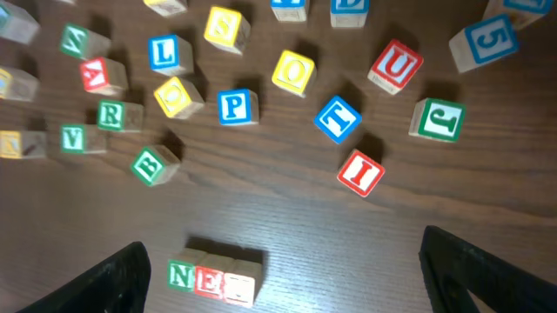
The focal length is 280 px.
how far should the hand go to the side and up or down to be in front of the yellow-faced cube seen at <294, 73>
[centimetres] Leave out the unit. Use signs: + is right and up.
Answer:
(1.5, 3.4)
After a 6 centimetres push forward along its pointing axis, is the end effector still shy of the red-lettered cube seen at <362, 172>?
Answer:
Yes.
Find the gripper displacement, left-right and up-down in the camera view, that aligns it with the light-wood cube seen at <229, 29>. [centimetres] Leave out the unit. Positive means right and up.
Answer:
(-4.3, 6.9)
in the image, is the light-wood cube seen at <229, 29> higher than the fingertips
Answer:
Yes.
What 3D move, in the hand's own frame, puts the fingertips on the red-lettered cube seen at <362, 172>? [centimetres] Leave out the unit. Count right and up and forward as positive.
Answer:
(7.1, -4.0, 13.7)
